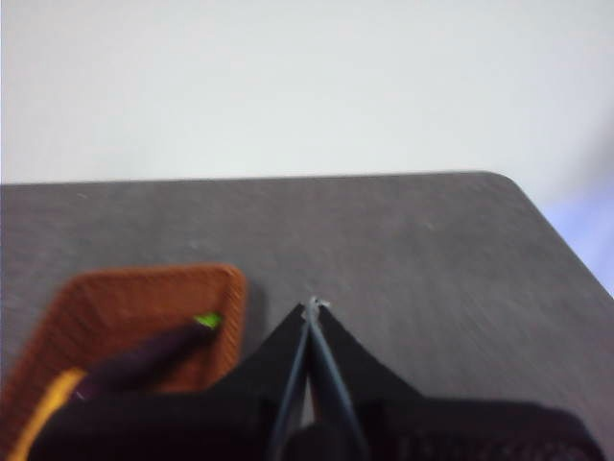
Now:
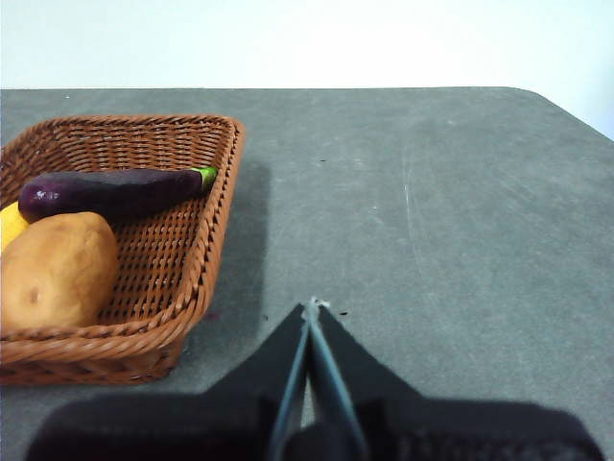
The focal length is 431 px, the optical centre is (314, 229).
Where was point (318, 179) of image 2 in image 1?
hidden
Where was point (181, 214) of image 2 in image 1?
[194, 366]
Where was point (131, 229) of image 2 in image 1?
[152, 387]
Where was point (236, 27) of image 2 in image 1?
[236, 132]
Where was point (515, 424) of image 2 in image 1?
on the gripper
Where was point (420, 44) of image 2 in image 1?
[404, 141]
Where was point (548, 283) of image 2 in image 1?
hidden
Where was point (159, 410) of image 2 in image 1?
on the gripper
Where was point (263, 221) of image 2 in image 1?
hidden
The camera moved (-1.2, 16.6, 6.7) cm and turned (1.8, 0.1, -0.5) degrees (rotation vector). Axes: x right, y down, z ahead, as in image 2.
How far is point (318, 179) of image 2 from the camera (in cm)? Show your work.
Same point in image 1: hidden, so can't triangulate
Depth ≈ 45.8 cm
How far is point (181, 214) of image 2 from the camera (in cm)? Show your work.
Same point in image 1: (194, 366)
Lens distortion: small
Corrected for the turn = (194, 366) rotated by (-1.8, -0.1, 0.5) degrees = (191, 380)
Disparity in y = 380 - 214 = 166 px
Pixels from centre = 380 - 229 = 151 px
Depth = (focal length * move down - pixels from centre * move ahead) / disparity = (431 * 16.6 - 151 * 6.7) / 166 = (7154.6 - 1011.7) / 166 = 6142.9 / 166 = 37.0 cm
